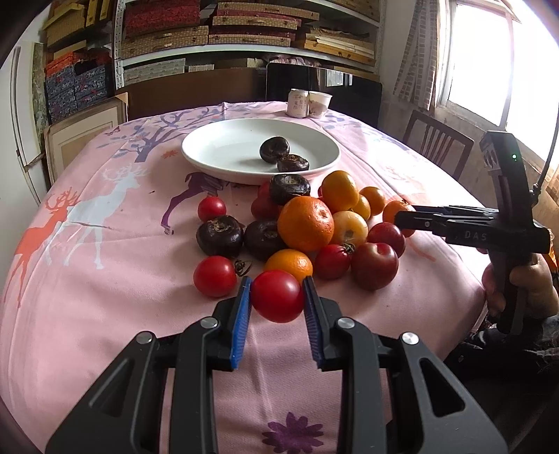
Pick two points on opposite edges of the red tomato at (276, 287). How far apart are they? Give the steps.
Actual size: about 2.9 cm
Opposite edges: (276, 269), (276, 322)
Size in the image = 322 - 269 = 53 px
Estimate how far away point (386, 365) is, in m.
0.061
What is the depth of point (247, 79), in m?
1.091
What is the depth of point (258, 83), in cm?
113.0
